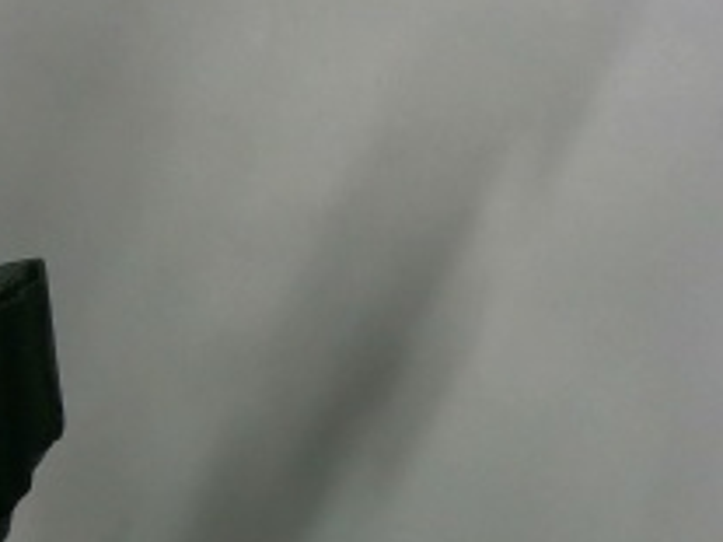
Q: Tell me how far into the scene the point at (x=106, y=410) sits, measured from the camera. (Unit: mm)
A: 166mm
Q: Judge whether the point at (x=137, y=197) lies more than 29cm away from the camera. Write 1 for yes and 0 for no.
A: 0
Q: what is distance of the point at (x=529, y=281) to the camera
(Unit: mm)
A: 168mm
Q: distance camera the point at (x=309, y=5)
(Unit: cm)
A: 15.4cm
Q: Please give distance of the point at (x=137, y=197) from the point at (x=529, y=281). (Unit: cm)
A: 8.6cm
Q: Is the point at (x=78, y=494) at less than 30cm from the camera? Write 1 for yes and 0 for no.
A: 1
